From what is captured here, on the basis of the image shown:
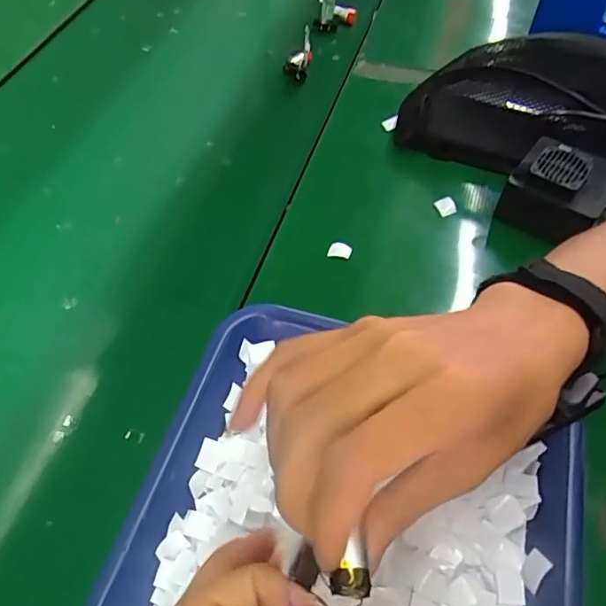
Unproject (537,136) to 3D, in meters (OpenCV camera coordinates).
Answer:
(0.214, -0.152, 0.485)

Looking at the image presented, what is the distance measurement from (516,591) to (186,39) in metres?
0.69

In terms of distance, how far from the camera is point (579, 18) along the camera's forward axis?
25.08 inches

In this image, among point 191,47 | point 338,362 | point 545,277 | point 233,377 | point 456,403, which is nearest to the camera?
point 456,403

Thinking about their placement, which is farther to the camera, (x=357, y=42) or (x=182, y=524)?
(x=357, y=42)

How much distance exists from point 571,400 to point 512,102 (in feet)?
1.12

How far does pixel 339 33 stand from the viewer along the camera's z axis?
0.69 meters

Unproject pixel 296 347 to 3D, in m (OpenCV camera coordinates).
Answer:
(-0.003, 0.019, 0.223)

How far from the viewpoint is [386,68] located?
0.63 metres

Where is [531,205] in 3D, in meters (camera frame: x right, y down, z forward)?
(0.194, -0.083, 0.452)

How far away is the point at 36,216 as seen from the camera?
1.607 feet

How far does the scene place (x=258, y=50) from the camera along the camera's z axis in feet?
2.16

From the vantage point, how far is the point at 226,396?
0.37m

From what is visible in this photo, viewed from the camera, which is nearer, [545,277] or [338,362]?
[338,362]

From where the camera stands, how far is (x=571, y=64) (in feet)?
1.67

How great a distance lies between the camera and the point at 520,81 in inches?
18.67

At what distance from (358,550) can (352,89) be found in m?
0.54

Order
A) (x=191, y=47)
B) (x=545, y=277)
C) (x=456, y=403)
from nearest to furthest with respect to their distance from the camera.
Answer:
(x=456, y=403) → (x=545, y=277) → (x=191, y=47)

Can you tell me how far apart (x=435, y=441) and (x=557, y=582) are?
187mm

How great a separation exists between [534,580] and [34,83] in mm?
693

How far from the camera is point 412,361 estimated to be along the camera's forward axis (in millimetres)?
182

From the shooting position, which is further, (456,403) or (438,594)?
(438,594)

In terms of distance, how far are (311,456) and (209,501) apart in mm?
179
